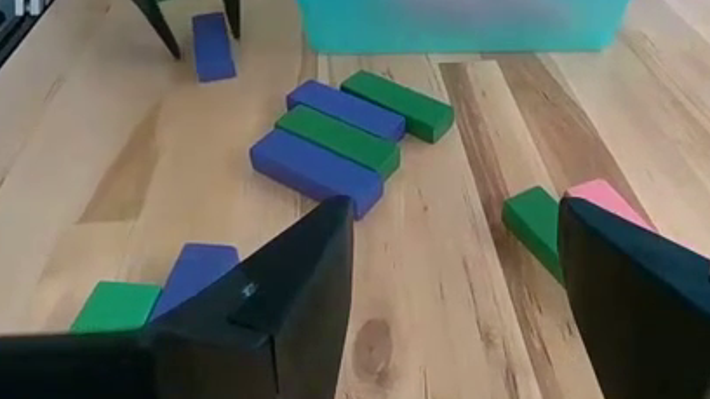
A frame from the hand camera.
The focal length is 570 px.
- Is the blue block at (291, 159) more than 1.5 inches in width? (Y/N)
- N
